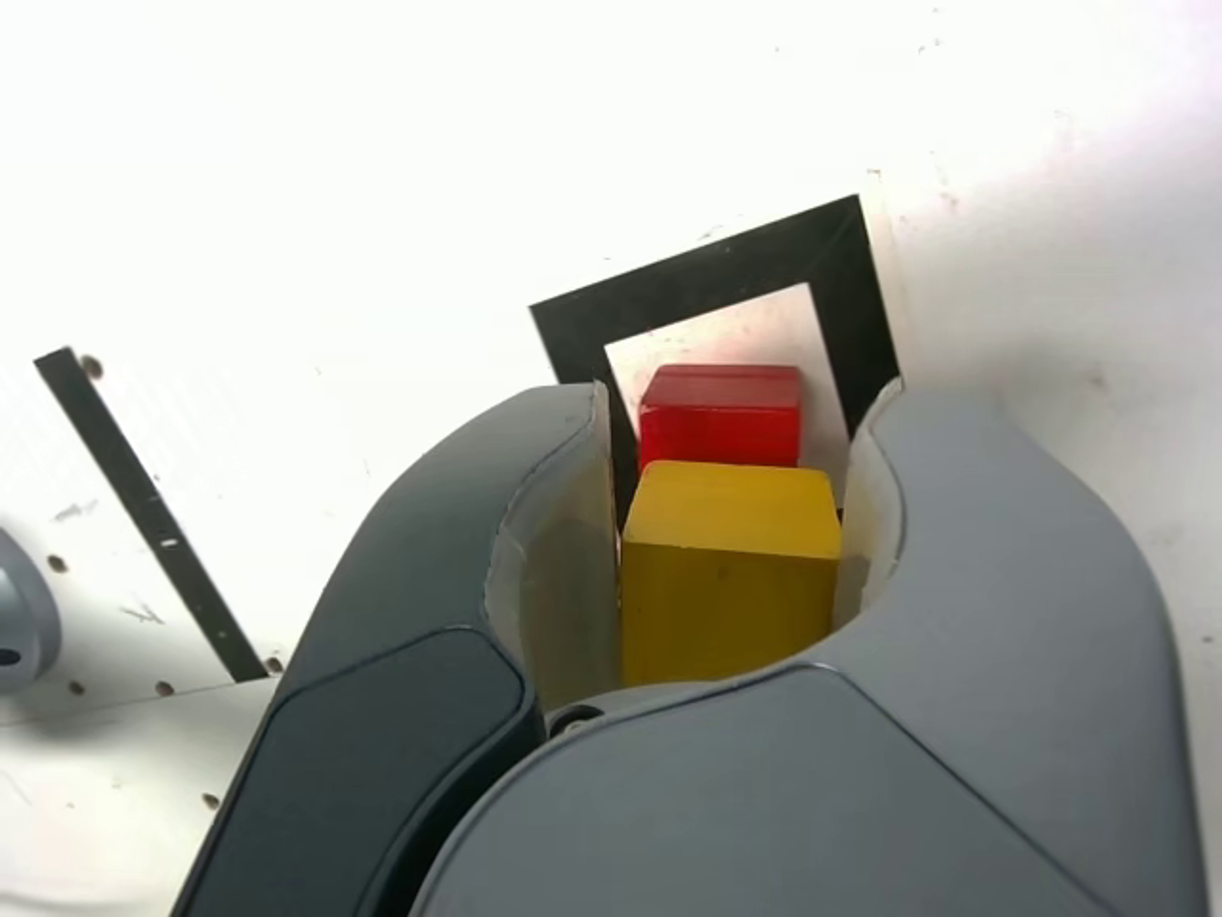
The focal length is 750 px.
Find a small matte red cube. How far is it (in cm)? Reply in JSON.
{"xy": [732, 415], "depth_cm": 18.7}
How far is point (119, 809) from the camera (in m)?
0.37
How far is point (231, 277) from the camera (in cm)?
24.3
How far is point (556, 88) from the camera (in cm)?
20.0
